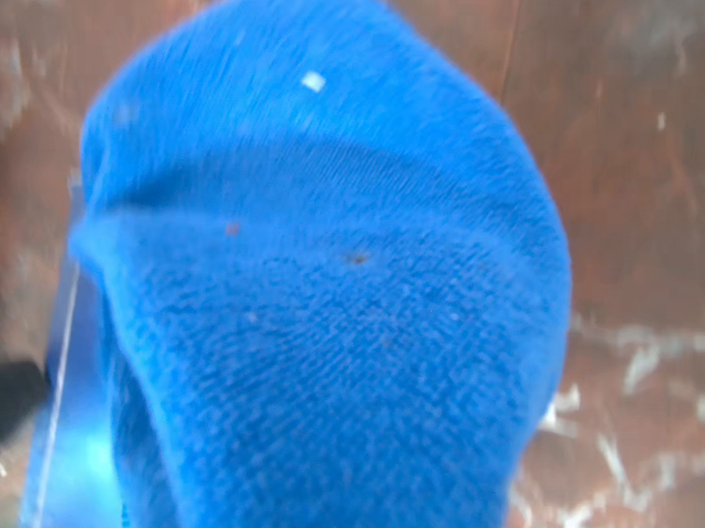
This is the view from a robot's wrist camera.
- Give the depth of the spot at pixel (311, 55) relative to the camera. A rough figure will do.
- Estimated at 9 centimeters.
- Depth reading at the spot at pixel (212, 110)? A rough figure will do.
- Roughly 9 centimeters from the viewpoint.
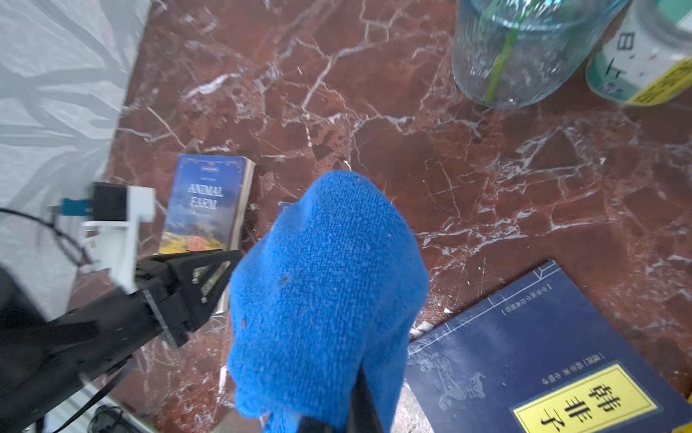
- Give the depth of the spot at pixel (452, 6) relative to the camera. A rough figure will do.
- Estimated at 33 centimeters.
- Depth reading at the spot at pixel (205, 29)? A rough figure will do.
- Roughly 47 centimeters from the viewpoint.
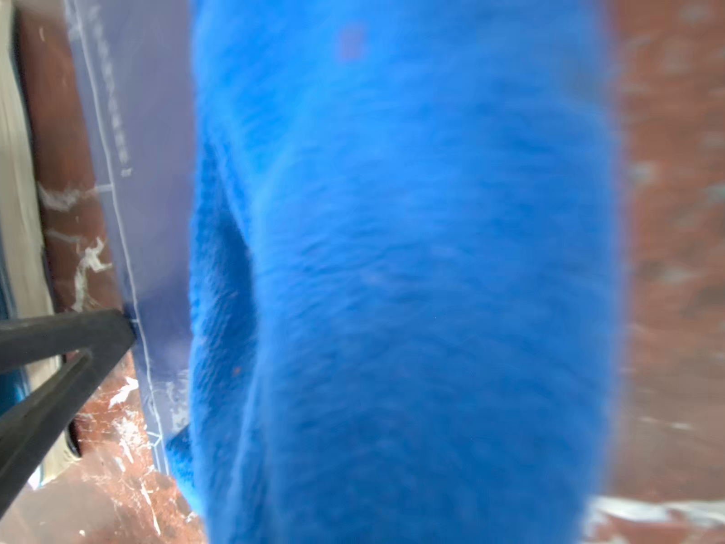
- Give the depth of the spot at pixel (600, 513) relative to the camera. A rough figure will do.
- Estimated at 9 centimeters.
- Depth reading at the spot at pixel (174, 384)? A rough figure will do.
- Roughly 13 centimeters from the viewpoint.
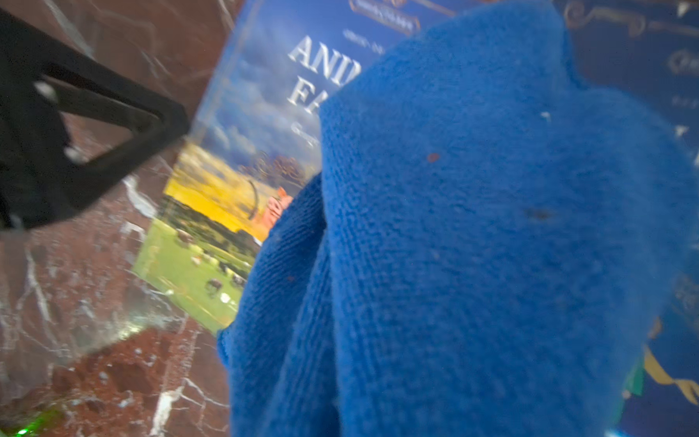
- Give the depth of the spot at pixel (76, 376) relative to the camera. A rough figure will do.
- Estimated at 20 centimeters.
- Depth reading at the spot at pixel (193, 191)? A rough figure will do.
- Roughly 17 centimeters from the viewpoint.
